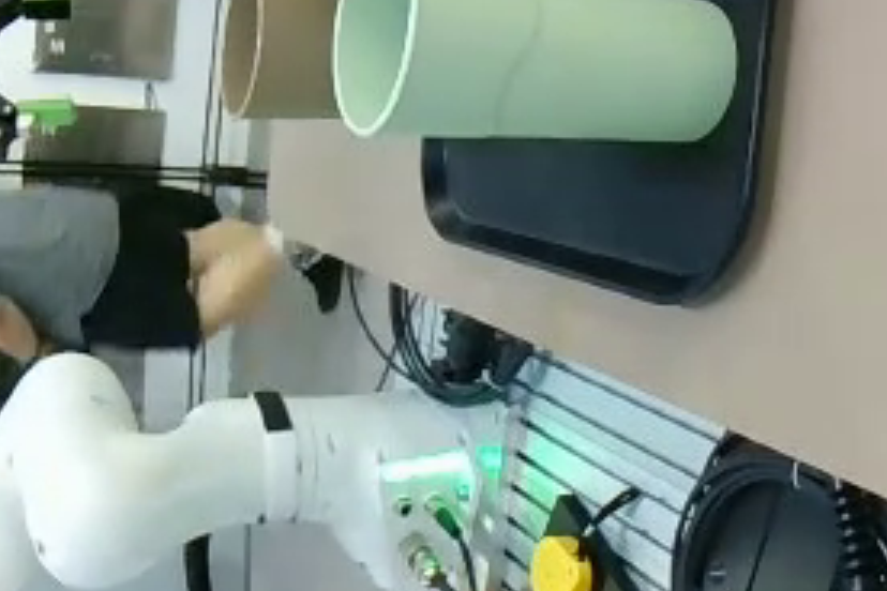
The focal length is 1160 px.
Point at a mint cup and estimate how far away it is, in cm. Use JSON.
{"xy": [467, 40], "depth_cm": 42.3}
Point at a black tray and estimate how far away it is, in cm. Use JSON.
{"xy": [644, 223], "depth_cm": 56.0}
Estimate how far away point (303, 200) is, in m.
1.03
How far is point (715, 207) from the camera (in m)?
0.51
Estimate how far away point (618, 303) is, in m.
0.58
